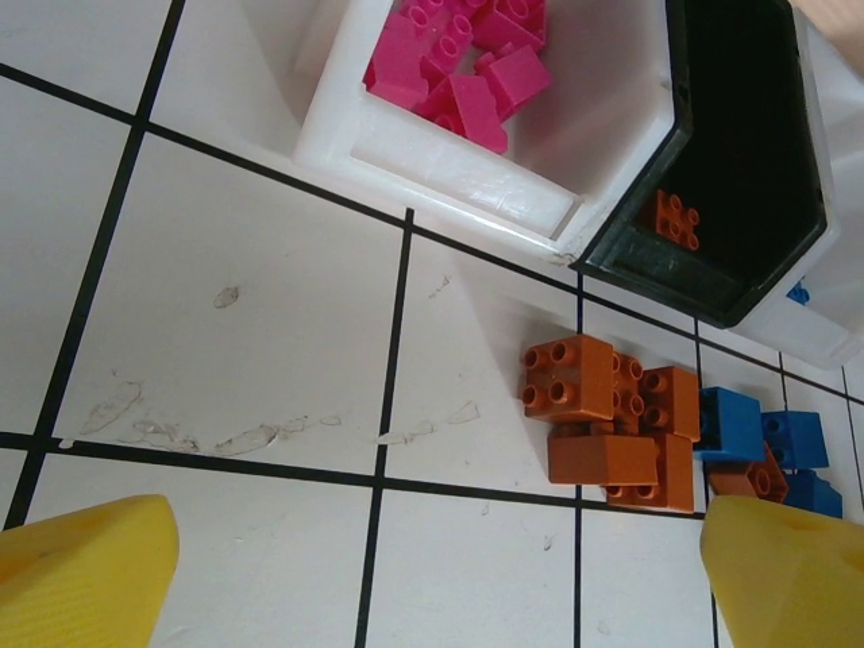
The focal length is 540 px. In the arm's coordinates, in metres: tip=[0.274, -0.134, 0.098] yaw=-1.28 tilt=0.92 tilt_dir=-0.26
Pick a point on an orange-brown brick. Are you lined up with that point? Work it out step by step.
Orange-brown brick: at (569, 371)
Going straight down, the gripper lands at: (271, 503)
Offset right in the picture ~ 0.108 m
Offset up in the picture ~ 0.049 m
Picture right, in the arm's axes = (cos(yaw), sin(yaw)) = (cos(-1.28), sin(-1.28)) = (0.287, -0.958)
Picture up, in the arm's axes = (-sin(yaw), cos(yaw)) = (0.958, 0.287)
Move = offset right * picture right + offset up * picture up = 0.108 * (0.287, -0.958) + 0.049 * (0.958, 0.287) = (0.078, -0.089) m
New position = tip + move = (0.274, -0.134) + (0.078, -0.089) = (0.352, -0.223) m
Length of the move = sqrt(0.078**2 + (-0.089)**2) = 0.118 m
Lined up (within 0.02 m)? 0.118 >= 0.02, so no
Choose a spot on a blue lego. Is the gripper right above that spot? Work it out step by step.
Blue lego: at (731, 415)
Going straight down, the gripper lands at: (271, 503)
Offset right in the picture ~ 0.213 m
Offset up in the picture ~ 0.038 m
Picture right, in the arm's axes = (cos(yaw), sin(yaw)) = (cos(-1.28), sin(-1.28)) = (0.287, -0.958)
Picture up, in the arm's axes = (-sin(yaw), cos(yaw)) = (0.958, 0.287)
Move = offset right * picture right + offset up * picture up = 0.213 * (0.287, -0.958) + 0.038 * (0.958, 0.287) = (0.098, -0.193) m
New position = tip + move = (0.274, -0.134) + (0.098, -0.193) = (0.372, -0.327) m
Length of the move = sqrt(0.098**2 + (-0.193)**2) = 0.216 m
Lined up (within 0.02 m)? 0.216 >= 0.02, so no
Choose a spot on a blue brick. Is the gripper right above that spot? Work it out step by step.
Blue brick: at (812, 493)
Going straight down, the gripper lands at: (271, 503)
Offset right in the picture ~ 0.288 m
Offset up in the picture ~ 0.000 m
Picture right, in the arm's axes = (cos(yaw), sin(yaw)) = (cos(-1.28), sin(-1.28)) = (0.287, -0.958)
Picture up, in the arm's axes = (-sin(yaw), cos(yaw)) = (0.958, 0.287)
Move = offset right * picture right + offset up * picture up = 0.288 * (0.287, -0.958) + 0.000 * (0.958, 0.287) = (0.083, -0.276) m
New position = tip + move = (0.274, -0.134) + (0.083, -0.276) = (0.357, -0.410) m
Length of the move = sqrt(0.083**2 + (-0.276)**2) = 0.288 m
Lined up (within 0.02 m)? 0.288 >= 0.02, so no
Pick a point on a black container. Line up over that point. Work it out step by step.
Black container: at (736, 158)
Going straight down, the gripper lands at: (271, 503)
Offset right in the picture ~ 0.226 m
Offset up in the picture ~ 0.178 m
Picture right, in the arm's axes = (cos(yaw), sin(yaw)) = (cos(-1.28), sin(-1.28)) = (0.287, -0.958)
Picture up, in the arm's axes = (-sin(yaw), cos(yaw)) = (0.958, 0.287)
Move = offset right * picture right + offset up * picture up = 0.226 * (0.287, -0.958) + 0.178 * (0.958, 0.287) = (0.235, -0.165) m
New position = tip + move = (0.274, -0.134) + (0.235, -0.165) = (0.509, -0.299) m
Length of the move = sqrt(0.235**2 + (-0.165)**2) = 0.287 m
Lined up before moving (within 0.02 m)? 0.287 >= 0.02, so no
